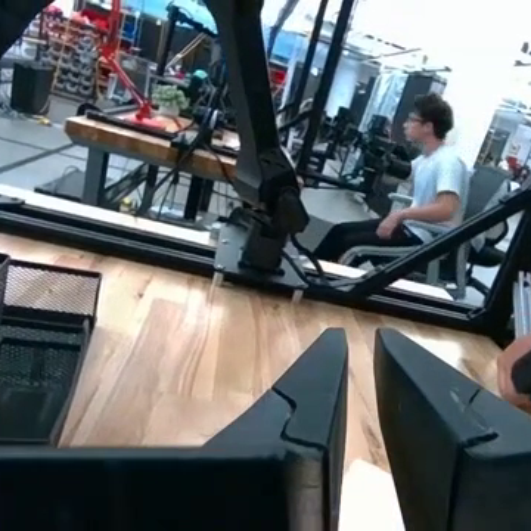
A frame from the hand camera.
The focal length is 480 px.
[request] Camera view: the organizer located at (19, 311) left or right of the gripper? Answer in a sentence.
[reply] For alignment with the organizer located at (19, 311), the direction of travel is left.
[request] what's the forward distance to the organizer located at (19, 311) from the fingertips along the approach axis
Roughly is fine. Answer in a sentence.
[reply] Looking down the gripper's axis, the fingertips are behind the organizer located at (19, 311) by 11 inches.
